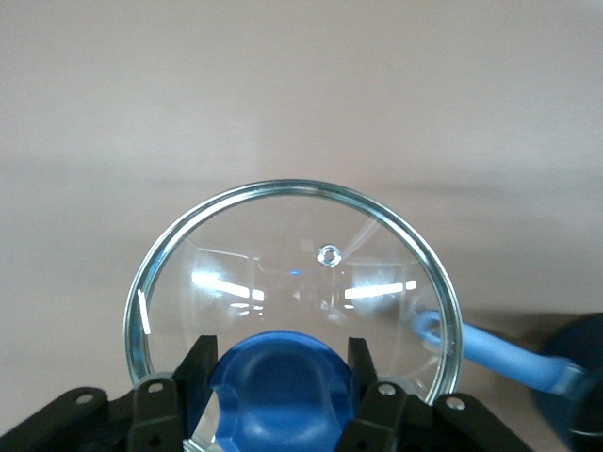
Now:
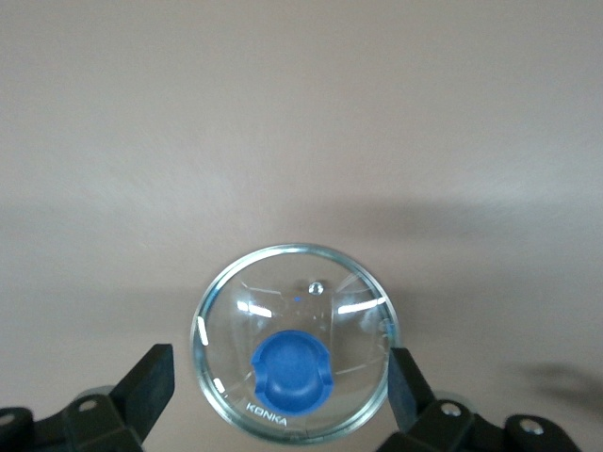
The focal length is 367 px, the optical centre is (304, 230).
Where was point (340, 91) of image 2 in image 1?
[203, 76]
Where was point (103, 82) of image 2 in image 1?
[33, 67]
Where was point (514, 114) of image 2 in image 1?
[335, 94]
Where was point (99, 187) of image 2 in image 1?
[36, 146]
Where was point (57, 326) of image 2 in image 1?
[16, 244]
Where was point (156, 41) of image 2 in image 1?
[69, 36]
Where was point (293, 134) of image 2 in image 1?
[170, 108]
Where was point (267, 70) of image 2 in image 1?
[149, 59]
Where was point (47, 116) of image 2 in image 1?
out of view
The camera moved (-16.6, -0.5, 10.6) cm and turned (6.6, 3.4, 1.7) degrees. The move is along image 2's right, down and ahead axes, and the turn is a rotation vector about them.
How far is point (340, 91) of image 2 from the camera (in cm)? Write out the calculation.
Match in image 1: (203, 76)
Lens distortion: small
Without the rotation = (203, 76) rotated by (-6.6, -3.4, -1.7) degrees = (180, 125)
Parallax in x = 180 - 340 = -160 px
Pixels from centre = 180 - 304 = -124 px
Depth = (focal length · move right - pixels from centre · move ahead) / parallax = (367 · (-16.6) - (-124) · 10.6) / (-160) = (-6092.2 - (-1314.4)) / (-160) = -4777.8 / (-160) = 29.9 cm
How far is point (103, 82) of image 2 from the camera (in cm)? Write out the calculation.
Match in image 1: (33, 67)
Lens distortion: small
Without the rotation = (33, 67) rotated by (-6.6, -3.4, -1.7) degrees = (6, 117)
Parallax in x = 6 - 103 = -97 px
Pixels from centre = 6 - 304 = -298 px
Depth = (focal length · move right - pixels from centre · move ahead) / parallax = (367 · (-16.6) - (-298) · 10.6) / (-97) = (-6092.2 - (-3158.8)) / (-97) = -2933.4 / (-97) = 30.2 cm
